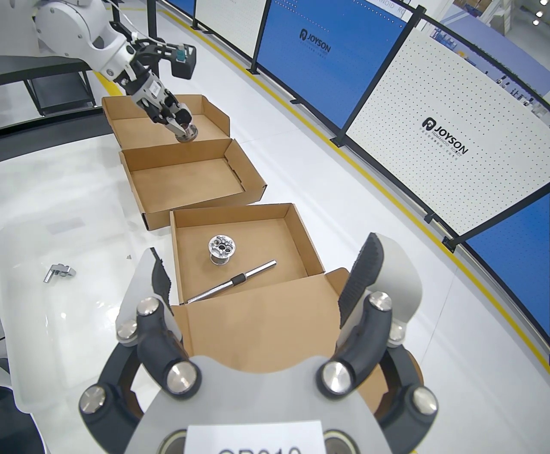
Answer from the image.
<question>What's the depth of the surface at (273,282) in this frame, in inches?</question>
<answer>19.0 inches</answer>
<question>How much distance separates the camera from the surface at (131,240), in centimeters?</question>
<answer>44.8 centimeters</answer>
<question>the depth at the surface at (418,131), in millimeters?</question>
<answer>1519 millimeters</answer>
